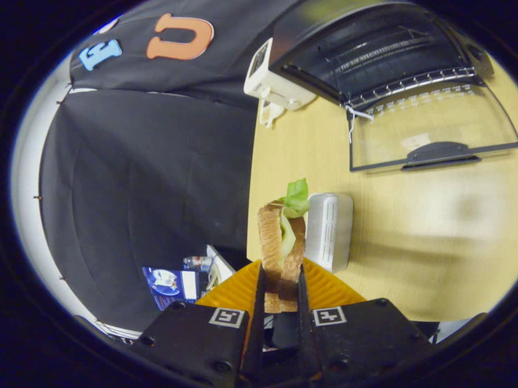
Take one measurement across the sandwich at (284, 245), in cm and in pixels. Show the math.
Actual size: about 3.2 cm
Opposite edges: (260, 245), (305, 245)
Apparent size = 305 - 260 = 45 px
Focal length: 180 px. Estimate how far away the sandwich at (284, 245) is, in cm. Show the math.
Depth = focal length * actual size / apparent size = 180 * 3.2 / 45 = 12.8 cm
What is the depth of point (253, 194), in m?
0.620
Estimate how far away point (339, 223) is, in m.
0.254
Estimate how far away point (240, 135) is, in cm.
94.6
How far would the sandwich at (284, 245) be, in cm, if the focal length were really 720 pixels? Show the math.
Depth = focal length * actual size / apparent size = 720 * 3.2 / 45 = 51.2 cm
